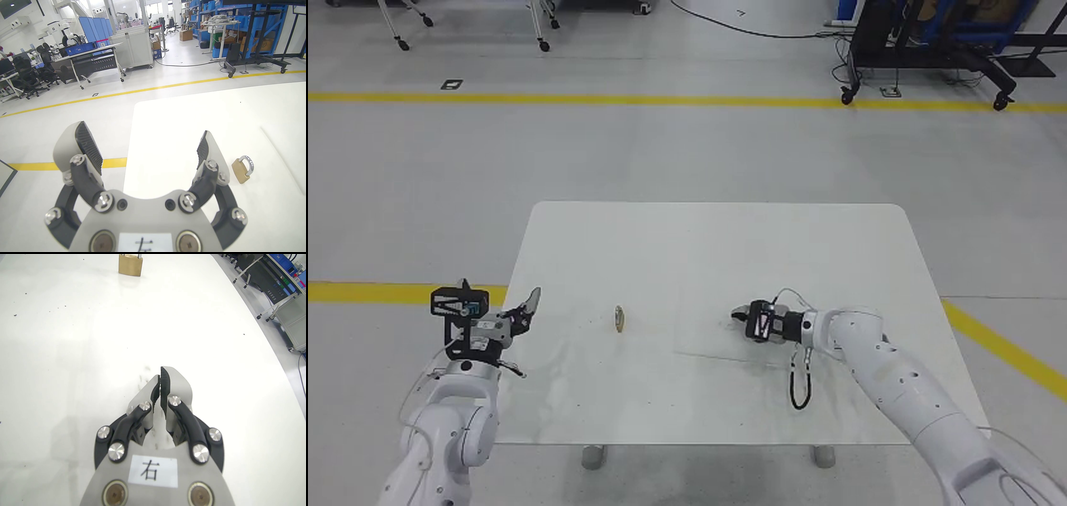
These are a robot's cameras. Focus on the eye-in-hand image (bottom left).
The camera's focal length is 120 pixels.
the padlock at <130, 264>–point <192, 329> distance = 17.3 centimeters
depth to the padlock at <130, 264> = 20.7 centimeters
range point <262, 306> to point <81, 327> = 368.0 centimeters
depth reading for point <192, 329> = 21.9 centimeters
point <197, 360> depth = 19.3 centimeters
